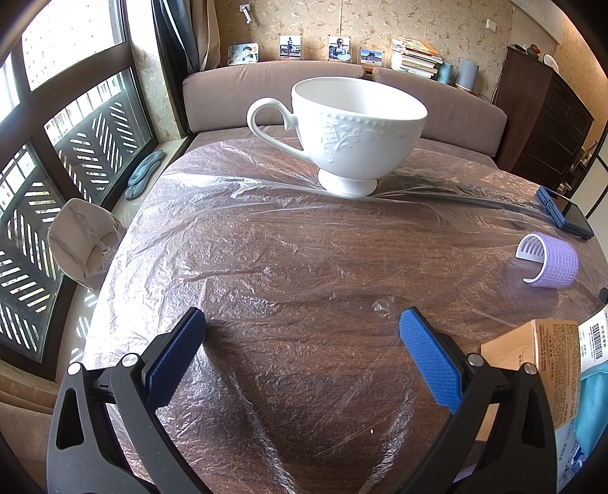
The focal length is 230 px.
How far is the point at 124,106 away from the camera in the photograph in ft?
2.57

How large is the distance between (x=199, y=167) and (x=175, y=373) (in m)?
0.17

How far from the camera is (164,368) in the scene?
66 mm

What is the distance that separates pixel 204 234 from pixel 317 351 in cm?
9.8

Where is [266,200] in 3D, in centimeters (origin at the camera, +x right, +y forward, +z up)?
(-2.4, 15.8, 3.3)

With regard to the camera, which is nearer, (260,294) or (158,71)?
(260,294)

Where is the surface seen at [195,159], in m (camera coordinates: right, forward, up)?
(-0.101, 0.193, 0.084)

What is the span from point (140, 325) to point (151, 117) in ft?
4.45

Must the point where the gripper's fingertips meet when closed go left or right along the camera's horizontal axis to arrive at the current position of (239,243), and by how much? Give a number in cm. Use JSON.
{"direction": "left", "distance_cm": 3.7}

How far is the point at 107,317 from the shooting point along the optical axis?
0.10 metres

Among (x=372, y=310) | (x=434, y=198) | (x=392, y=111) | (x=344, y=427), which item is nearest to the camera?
(x=344, y=427)

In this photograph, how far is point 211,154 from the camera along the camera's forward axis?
196 millimetres

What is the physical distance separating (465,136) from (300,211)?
4.703 ft

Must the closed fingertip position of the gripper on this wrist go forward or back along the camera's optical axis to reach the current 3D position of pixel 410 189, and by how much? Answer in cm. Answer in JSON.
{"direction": "forward", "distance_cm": 3.6}

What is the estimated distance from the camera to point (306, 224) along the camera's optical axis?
0.477ft

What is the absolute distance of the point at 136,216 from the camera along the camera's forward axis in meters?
0.15

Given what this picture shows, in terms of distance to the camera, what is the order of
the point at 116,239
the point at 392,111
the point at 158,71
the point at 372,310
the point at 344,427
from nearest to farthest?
the point at 344,427 → the point at 372,310 → the point at 392,111 → the point at 116,239 → the point at 158,71

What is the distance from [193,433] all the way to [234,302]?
2.86 inches

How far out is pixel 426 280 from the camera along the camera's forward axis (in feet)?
0.40

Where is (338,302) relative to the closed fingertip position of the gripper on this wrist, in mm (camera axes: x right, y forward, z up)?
(19, -15, 7)

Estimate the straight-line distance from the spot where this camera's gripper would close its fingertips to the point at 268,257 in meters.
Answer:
0.04

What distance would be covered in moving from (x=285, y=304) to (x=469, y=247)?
132mm

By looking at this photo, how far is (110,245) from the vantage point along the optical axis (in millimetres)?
628

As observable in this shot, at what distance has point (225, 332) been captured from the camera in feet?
0.35

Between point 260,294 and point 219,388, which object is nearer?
point 219,388

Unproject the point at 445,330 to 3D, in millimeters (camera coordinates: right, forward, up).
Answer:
(78, 103, -44)

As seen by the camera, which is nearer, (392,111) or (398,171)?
(392,111)
